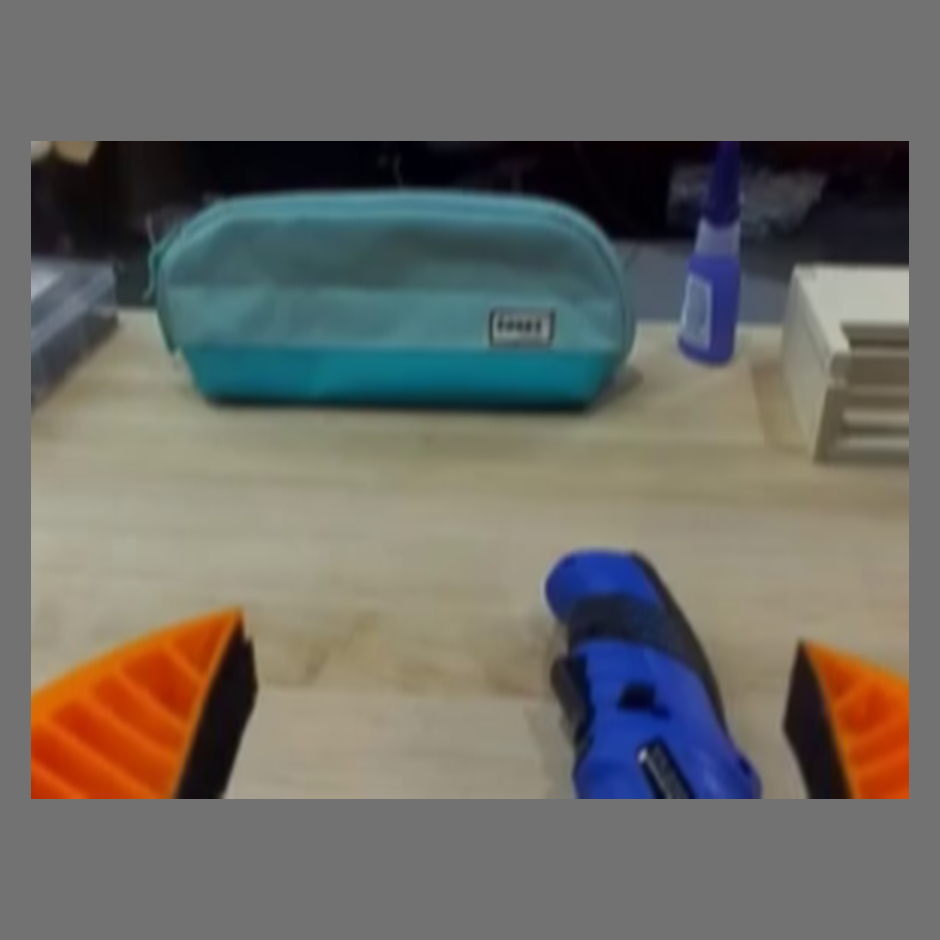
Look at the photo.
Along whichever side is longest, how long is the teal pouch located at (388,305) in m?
about 0.241 meters
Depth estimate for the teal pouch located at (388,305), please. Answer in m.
about 0.557 meters
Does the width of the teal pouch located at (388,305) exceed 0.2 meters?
no
